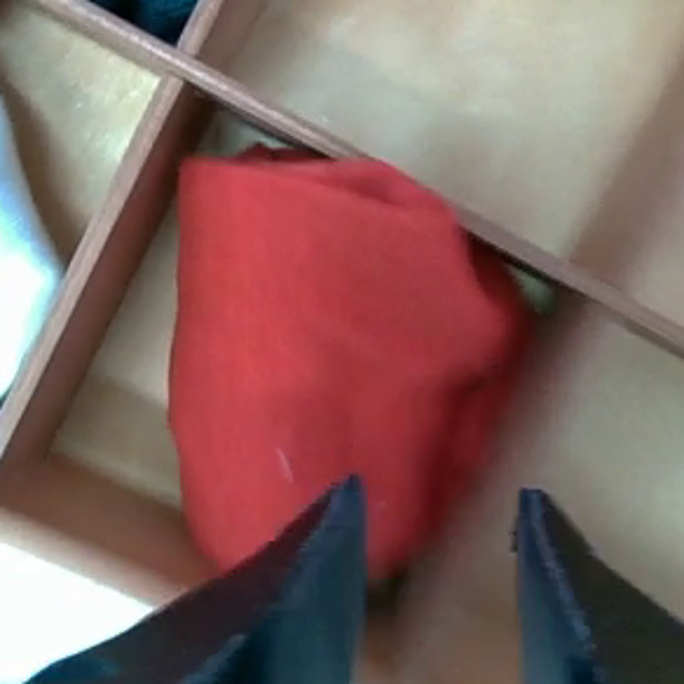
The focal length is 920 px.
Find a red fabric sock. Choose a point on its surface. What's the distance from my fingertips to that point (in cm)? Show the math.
Where the fingertips would meet: at (440, 506), depth ≈ 14.9 cm
Red fabric sock: at (347, 338), depth ≈ 15.6 cm
Ahead = object depth - fingertip depth = 15.6 - 14.9 = 0.7 cm
Right of the fingertips ≈ -1.6 cm
Down from the fingertips ≈ -2.8 cm
Total distance = √(ahead² + right² + down²) = √(0.7² + (-1.6)² + (-2.8)²) = 3.3 cm
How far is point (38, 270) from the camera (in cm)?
16.0
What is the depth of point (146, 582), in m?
0.16
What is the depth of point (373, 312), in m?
0.15
